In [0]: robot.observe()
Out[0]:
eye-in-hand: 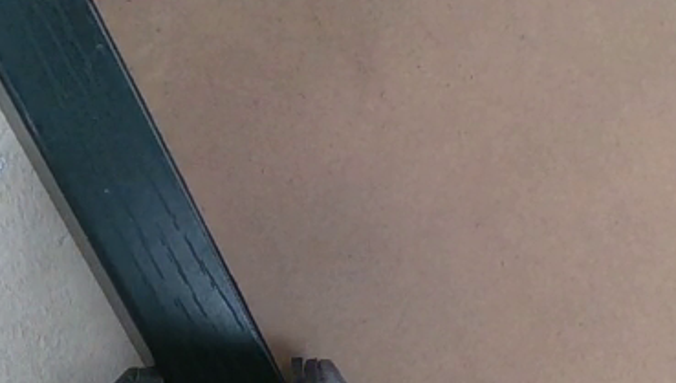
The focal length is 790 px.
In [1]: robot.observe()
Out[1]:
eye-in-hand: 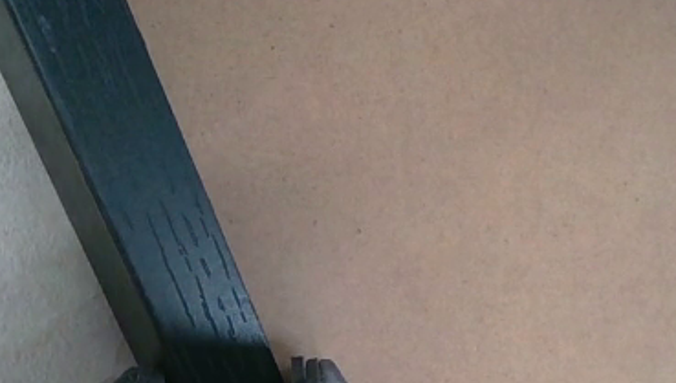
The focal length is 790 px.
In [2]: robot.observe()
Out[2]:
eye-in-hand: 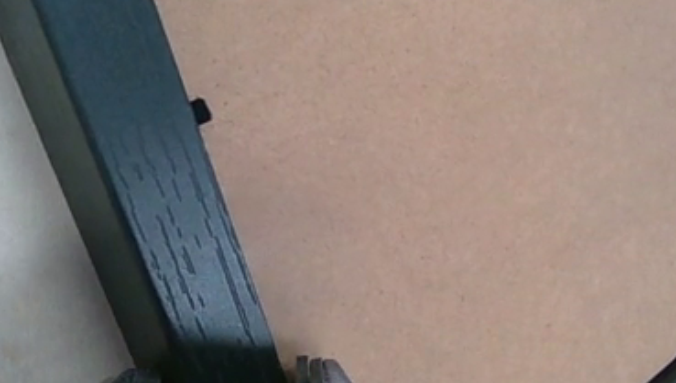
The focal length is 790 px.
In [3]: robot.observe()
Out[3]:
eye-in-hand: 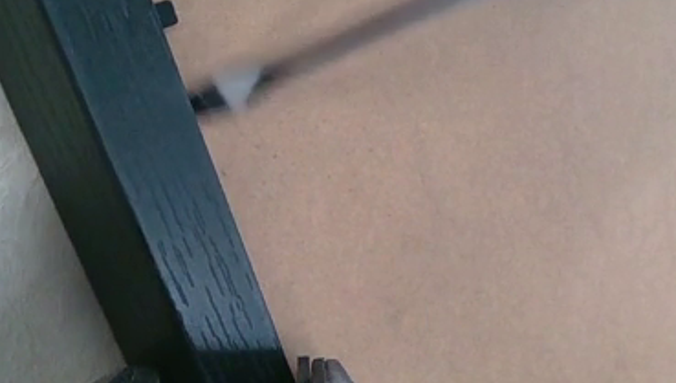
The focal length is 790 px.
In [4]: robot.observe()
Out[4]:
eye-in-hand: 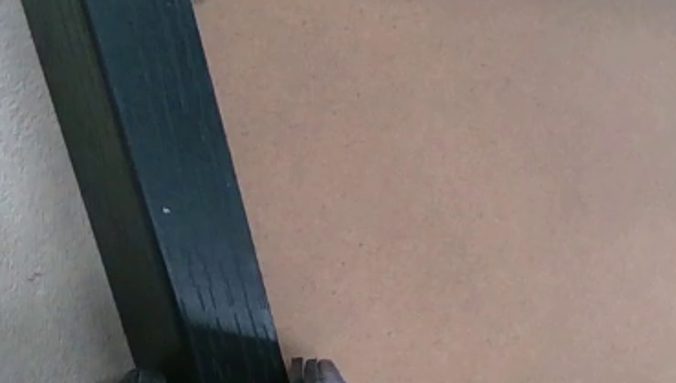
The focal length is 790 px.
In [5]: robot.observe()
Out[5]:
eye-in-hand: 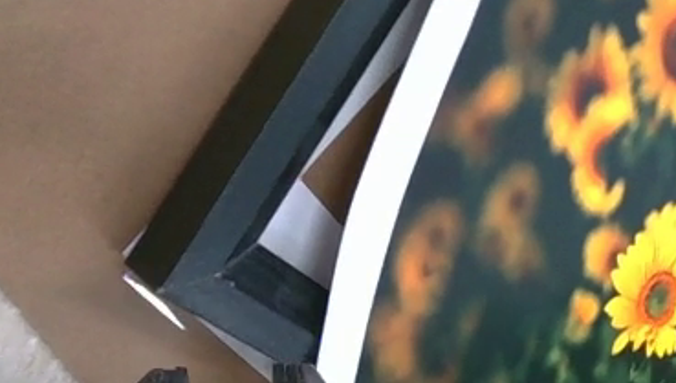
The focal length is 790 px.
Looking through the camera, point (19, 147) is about 0.19 metres away.
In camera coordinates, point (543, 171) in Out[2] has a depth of 0.19 metres.
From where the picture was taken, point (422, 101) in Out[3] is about 0.19 metres away.
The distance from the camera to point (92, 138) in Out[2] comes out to 0.12 metres.
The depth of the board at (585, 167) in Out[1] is 0.20 metres.
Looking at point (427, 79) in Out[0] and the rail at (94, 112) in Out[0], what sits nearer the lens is the rail at (94, 112) in Out[0].
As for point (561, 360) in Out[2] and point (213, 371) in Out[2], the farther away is point (561, 360) in Out[2].
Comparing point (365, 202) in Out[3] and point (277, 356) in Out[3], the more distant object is point (365, 202) in Out[3].
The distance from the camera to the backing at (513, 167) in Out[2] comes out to 0.18 metres.
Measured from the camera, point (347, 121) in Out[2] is 0.16 metres away.
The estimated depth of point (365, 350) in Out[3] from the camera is 0.18 metres.
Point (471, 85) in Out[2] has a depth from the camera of 0.17 metres.
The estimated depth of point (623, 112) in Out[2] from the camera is 0.21 metres.
